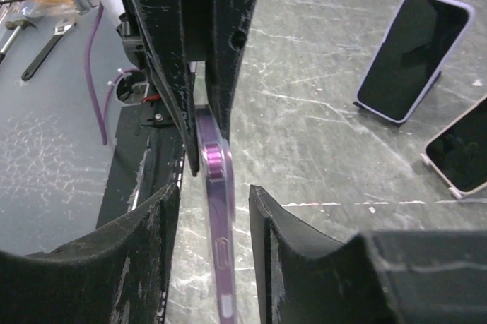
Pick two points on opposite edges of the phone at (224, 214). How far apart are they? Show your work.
Real span ≈ 1.2 cm
Opposite edges: (208, 216), (233, 214)
Apparent span = √((233 - 208)² + (216 - 214)²) = 25 px
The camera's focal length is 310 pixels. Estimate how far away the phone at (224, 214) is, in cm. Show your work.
Distance from the camera = focal length × real span / apparent span = 310 × 1.2 / 25 = 14.9 cm
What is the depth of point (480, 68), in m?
0.45
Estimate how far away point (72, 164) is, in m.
0.50
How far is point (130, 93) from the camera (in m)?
0.55
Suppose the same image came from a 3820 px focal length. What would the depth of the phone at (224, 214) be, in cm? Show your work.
Distance from the camera = focal length × real span / apparent span = 3820 × 1.2 / 25 = 183.4 cm
